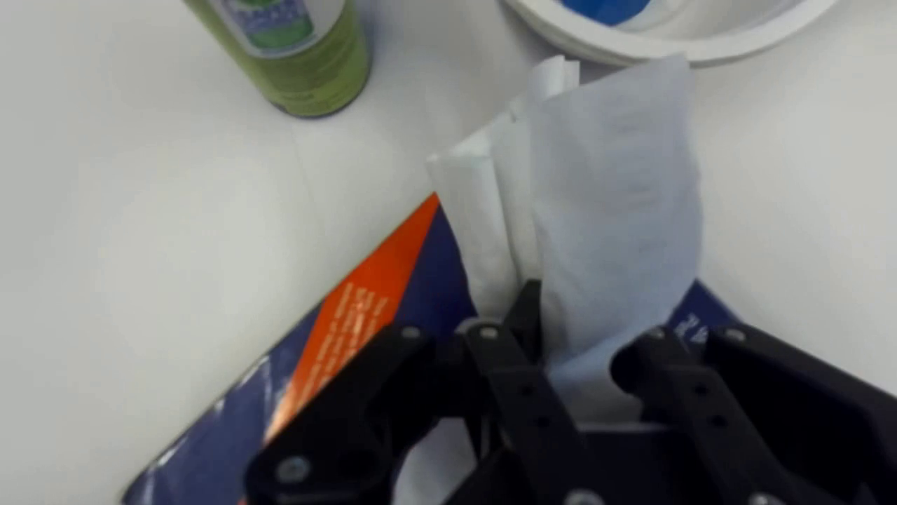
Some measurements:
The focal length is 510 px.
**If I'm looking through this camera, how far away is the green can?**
The green can sits about 7.0 inches away.

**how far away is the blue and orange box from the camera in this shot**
It's 6.8 inches away.

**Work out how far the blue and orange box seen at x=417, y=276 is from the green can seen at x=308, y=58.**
Approximately 3.3 inches.

